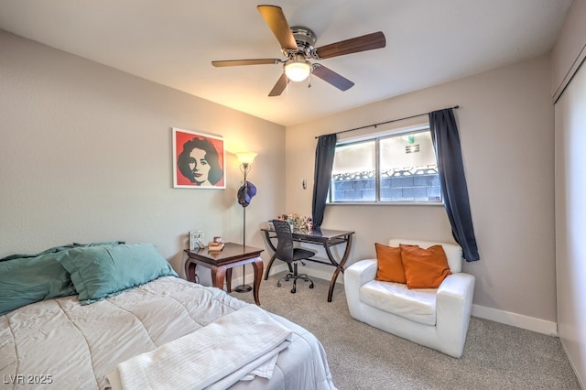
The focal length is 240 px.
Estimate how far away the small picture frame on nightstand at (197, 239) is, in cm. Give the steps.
Edges: (197, 230), (197, 249)
True size ≈ 23.7 cm
Size in pixels = 249 - 230 = 19 px
Distance = focal length * true size / size in pixels = 240 * 23.7 / 19 = 299.4 cm
